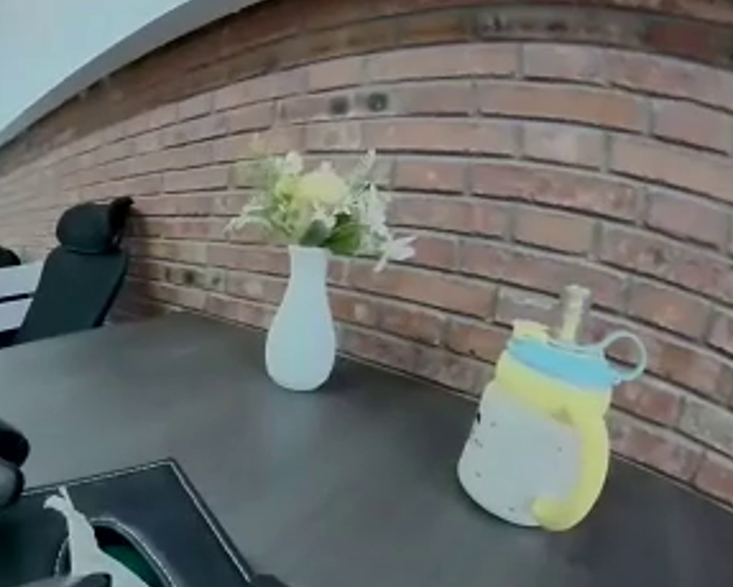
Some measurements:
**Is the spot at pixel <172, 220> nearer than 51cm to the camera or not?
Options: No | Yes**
No

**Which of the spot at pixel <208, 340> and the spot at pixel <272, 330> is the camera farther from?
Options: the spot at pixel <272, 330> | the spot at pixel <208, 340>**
the spot at pixel <208, 340>

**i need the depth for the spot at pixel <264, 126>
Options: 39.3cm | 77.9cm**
77.9cm

